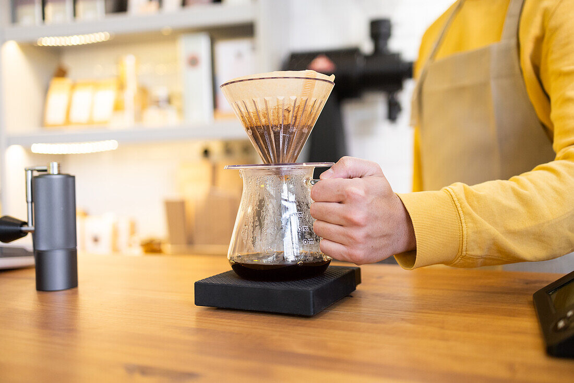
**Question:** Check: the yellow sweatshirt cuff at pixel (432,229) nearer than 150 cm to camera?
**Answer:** Yes

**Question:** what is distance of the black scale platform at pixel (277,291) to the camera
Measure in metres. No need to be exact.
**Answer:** 0.73 m

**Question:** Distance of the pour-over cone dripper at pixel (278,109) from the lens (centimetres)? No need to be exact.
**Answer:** 77 cm

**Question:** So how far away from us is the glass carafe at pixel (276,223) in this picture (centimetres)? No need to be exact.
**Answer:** 77 cm

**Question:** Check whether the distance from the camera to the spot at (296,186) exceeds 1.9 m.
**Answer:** No

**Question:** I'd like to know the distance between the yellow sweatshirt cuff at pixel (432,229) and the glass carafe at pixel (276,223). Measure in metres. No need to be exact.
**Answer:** 0.17 m

